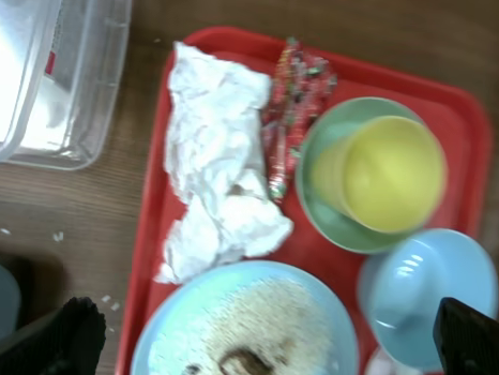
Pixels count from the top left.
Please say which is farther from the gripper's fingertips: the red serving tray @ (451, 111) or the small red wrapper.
red serving tray

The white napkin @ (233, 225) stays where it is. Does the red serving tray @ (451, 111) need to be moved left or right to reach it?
left

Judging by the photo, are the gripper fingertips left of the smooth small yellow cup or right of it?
left

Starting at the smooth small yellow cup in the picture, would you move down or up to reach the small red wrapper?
up

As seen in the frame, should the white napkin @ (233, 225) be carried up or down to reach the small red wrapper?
up

